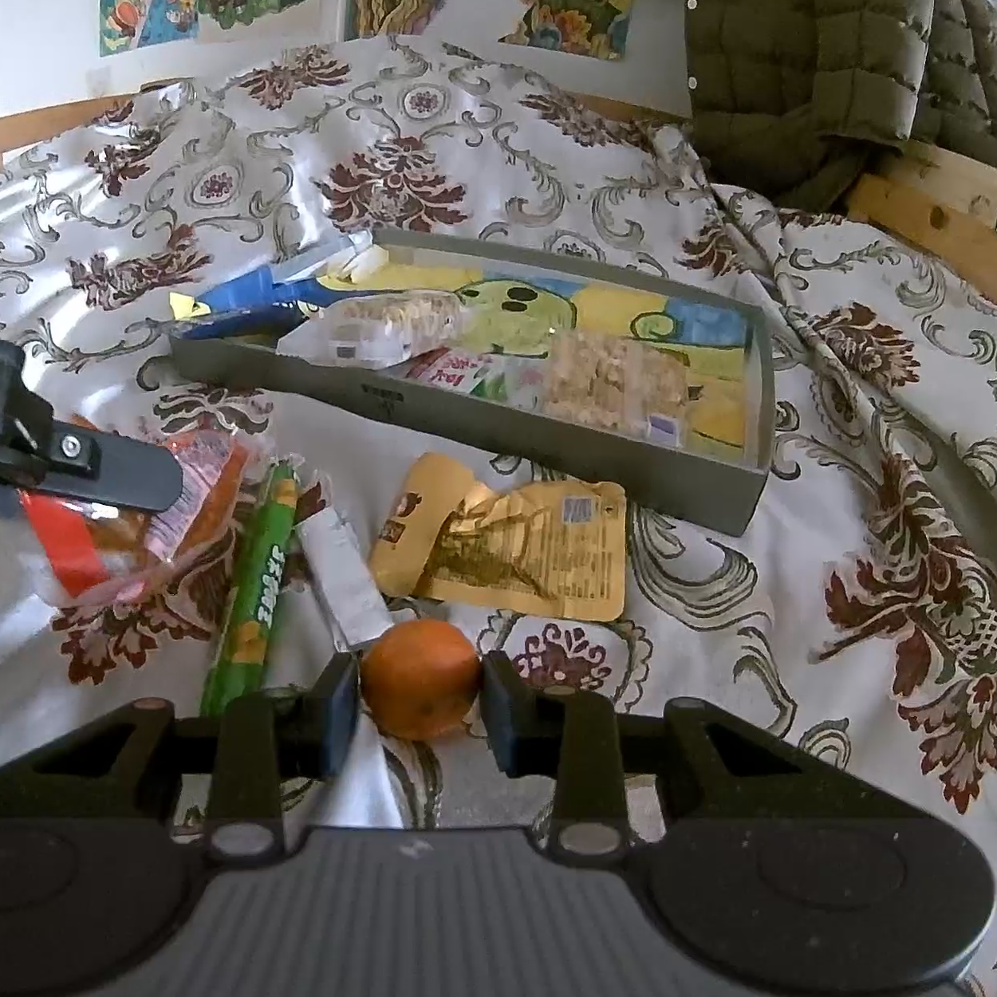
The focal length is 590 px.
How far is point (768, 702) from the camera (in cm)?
18.0
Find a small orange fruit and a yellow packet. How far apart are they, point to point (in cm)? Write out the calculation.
Small orange fruit: pixel (420, 673), depth ≈ 12.5 cm
Yellow packet: pixel (545, 547), depth ≈ 23.1 cm
Difference across the image ≈ 5.5 cm
Depth difference = 23.1 − 12.5 = 10.6 cm
Straight-line distance = √(difference across the image² + depth difference²) = √(5.5² + 10.6²) = 11.9 cm
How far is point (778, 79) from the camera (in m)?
0.488
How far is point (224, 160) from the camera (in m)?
0.532
